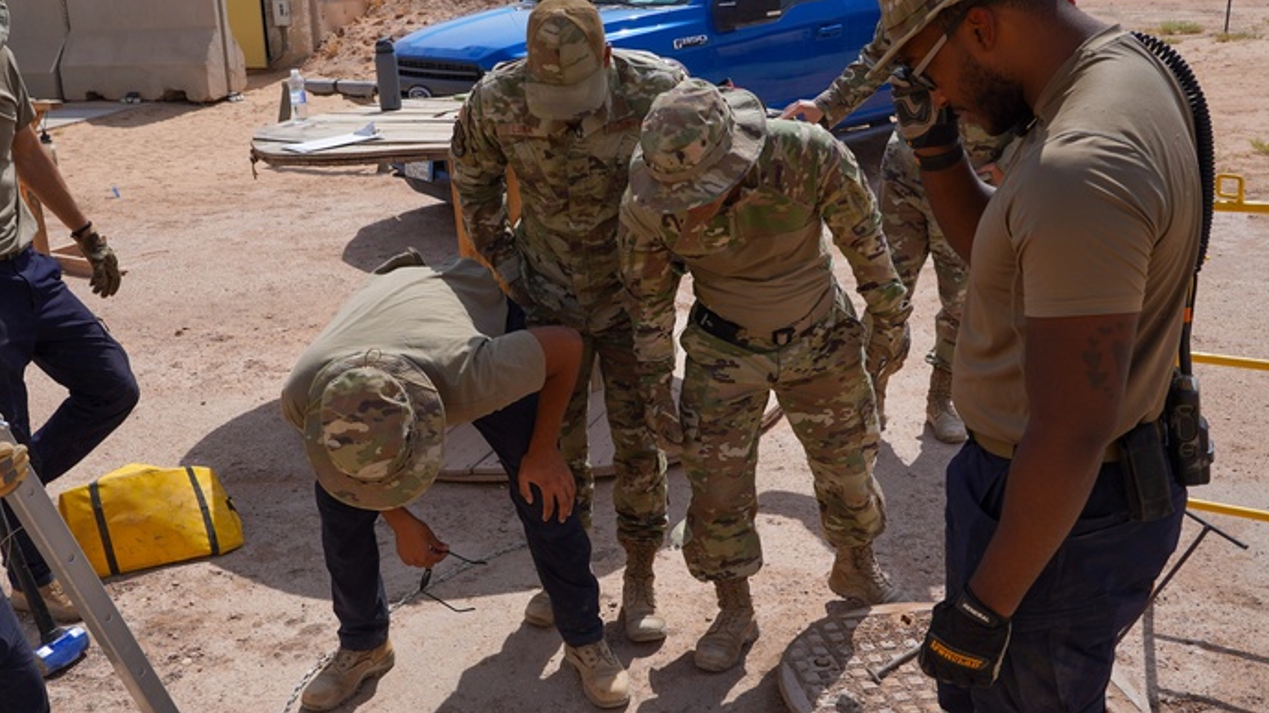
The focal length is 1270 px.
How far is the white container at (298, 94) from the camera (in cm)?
778.1
